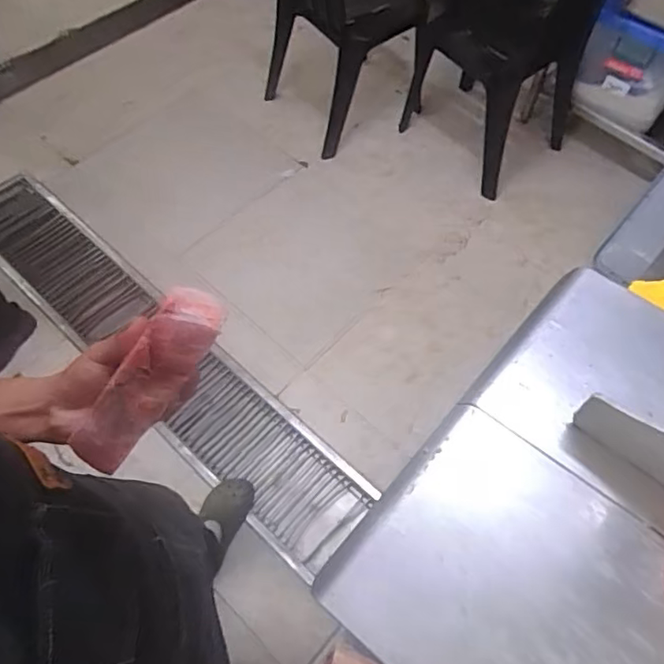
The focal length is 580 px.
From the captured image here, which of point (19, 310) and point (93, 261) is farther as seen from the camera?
point (93, 261)

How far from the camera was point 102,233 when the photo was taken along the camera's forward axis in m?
2.249

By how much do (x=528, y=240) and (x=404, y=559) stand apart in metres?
2.061

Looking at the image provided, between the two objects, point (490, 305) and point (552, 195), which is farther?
point (552, 195)

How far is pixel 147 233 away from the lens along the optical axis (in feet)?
7.597

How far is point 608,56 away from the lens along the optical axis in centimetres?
220.9

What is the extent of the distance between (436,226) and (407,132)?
506 mm

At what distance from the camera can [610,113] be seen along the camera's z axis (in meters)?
2.378

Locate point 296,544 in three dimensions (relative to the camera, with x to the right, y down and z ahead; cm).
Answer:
(-10.2, 60.6, 165.4)

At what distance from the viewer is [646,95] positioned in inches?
86.81

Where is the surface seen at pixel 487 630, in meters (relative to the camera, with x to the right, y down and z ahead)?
(0.102, 0.195, 0.379)

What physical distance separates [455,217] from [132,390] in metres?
2.107

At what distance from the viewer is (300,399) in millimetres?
1839

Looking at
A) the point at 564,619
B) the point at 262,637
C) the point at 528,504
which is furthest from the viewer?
the point at 262,637

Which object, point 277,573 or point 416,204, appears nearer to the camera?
point 277,573

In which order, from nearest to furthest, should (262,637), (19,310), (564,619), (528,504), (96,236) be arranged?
(564,619) < (528,504) < (262,637) < (19,310) < (96,236)

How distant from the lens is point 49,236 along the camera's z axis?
2288 mm

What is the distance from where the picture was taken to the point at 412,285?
2.113 metres

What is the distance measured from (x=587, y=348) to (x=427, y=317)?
1515 millimetres

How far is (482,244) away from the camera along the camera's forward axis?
2.260 metres

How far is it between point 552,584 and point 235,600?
4.106 ft

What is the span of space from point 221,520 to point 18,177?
67.09 inches

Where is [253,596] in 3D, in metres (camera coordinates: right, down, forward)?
(-0.198, 0.669, 1.467)
